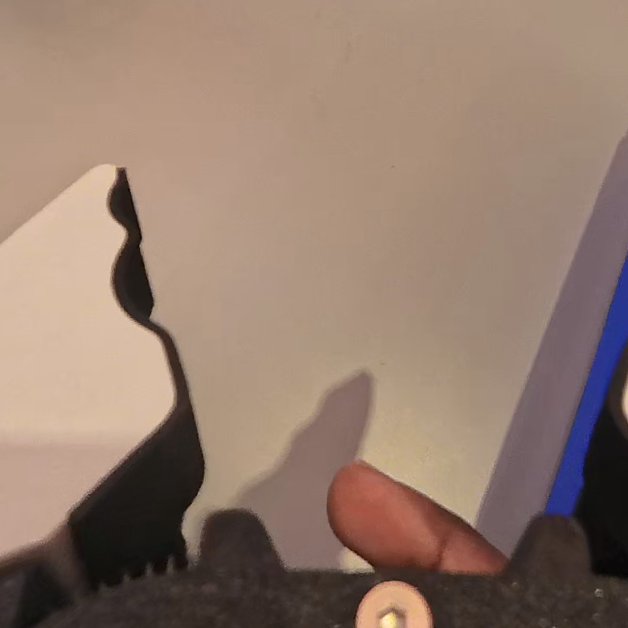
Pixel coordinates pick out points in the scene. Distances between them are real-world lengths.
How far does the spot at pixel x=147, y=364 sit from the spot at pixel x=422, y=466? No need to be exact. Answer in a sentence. The distance is about 24 centimeters.
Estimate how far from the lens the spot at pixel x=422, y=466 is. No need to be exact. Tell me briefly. About 30 centimeters.
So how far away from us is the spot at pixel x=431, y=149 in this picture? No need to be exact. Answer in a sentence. I'd say 35 centimeters.
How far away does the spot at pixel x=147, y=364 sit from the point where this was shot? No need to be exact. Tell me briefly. Approximately 8 centimeters.
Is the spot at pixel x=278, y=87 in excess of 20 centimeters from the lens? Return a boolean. true
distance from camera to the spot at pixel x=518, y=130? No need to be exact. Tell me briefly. Roughly 36 centimeters from the viewpoint.
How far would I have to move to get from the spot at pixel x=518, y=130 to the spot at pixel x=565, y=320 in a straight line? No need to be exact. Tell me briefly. About 12 centimeters apart.
